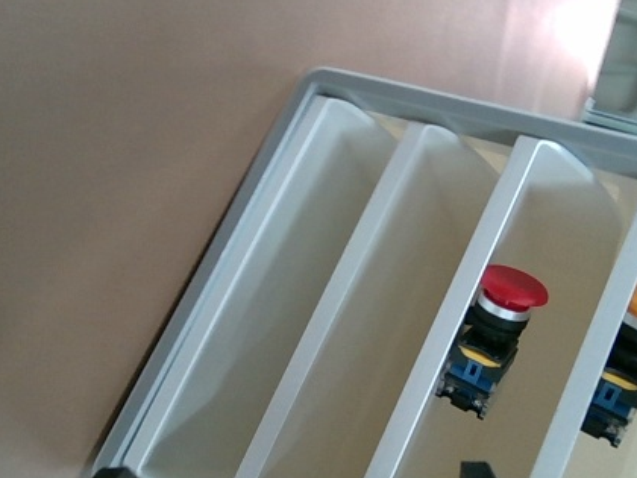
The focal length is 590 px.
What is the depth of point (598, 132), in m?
0.301
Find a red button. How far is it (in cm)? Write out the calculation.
Pixel: (510, 289)
Endpoints: (483, 274), (543, 304)
Size in the image = sqrt((543 - 483)^2 + (304 - 274)^2) = 67 px
Physical size ≈ 3.3 cm
Distance from the camera = focal length * physical size / size in the image = 590 * 3.3 / 67 = 29.1 cm
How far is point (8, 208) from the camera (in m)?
0.236
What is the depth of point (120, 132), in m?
0.270
